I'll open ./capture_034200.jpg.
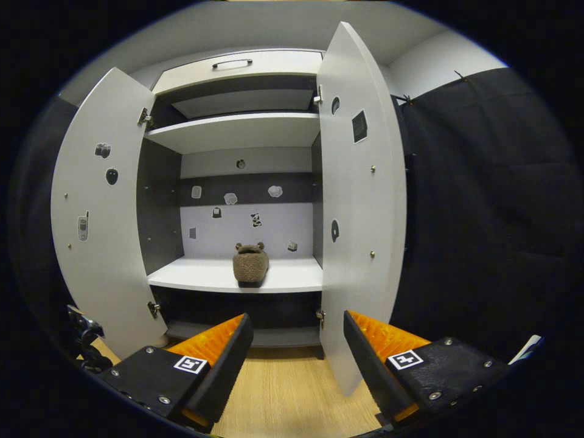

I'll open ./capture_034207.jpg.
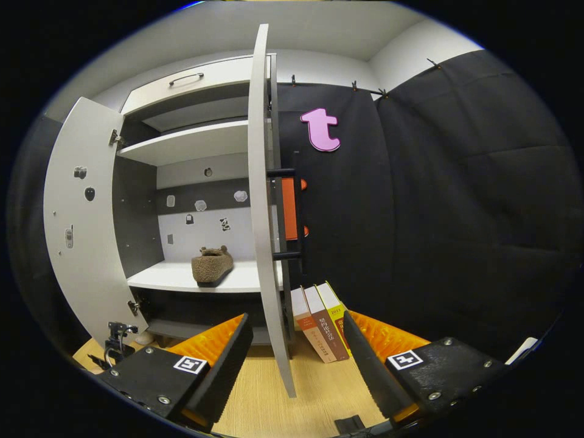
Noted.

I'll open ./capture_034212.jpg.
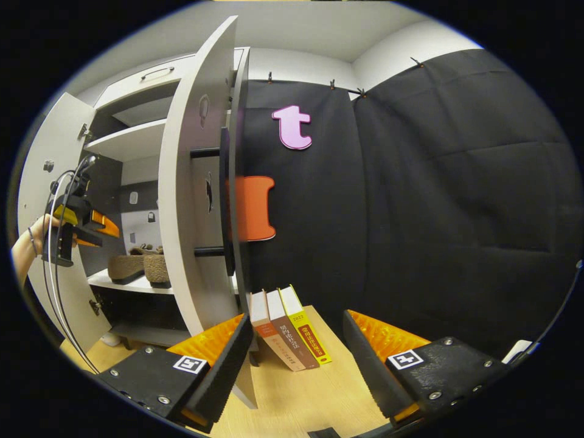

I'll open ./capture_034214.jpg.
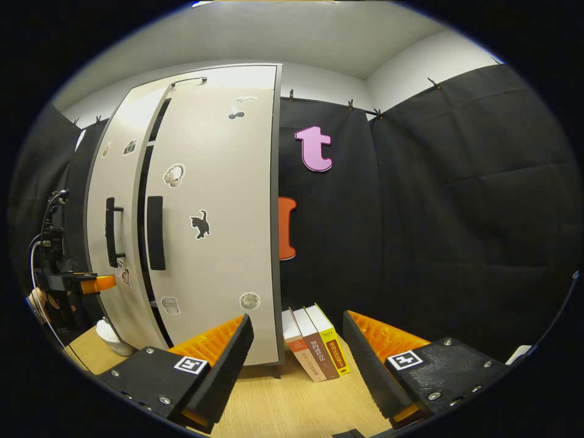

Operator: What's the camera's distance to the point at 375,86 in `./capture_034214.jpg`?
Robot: 60.7 in.
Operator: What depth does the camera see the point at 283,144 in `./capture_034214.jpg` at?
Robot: 34.6 in.
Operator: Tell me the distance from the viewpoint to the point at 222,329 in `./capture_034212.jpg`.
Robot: 4.5 in.
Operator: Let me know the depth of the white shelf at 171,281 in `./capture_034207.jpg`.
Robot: 17.8 in.
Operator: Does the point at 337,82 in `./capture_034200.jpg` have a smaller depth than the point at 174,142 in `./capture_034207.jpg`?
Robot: Yes.
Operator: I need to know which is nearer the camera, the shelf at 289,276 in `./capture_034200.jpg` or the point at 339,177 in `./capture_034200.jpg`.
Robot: The point at 339,177 in `./capture_034200.jpg`.
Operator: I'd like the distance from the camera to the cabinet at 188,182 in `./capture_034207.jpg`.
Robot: 27.8 in.
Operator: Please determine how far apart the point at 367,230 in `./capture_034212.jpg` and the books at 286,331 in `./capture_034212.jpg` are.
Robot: 28.6 in.
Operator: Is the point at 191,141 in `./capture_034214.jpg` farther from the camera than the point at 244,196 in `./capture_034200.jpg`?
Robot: No.
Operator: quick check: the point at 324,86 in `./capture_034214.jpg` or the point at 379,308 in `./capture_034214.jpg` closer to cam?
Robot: The point at 379,308 in `./capture_034214.jpg`.
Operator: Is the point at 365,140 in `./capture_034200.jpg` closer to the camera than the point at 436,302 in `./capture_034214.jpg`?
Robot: Yes.
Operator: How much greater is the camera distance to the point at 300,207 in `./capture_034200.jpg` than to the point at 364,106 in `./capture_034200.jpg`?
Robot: 21.7 in.
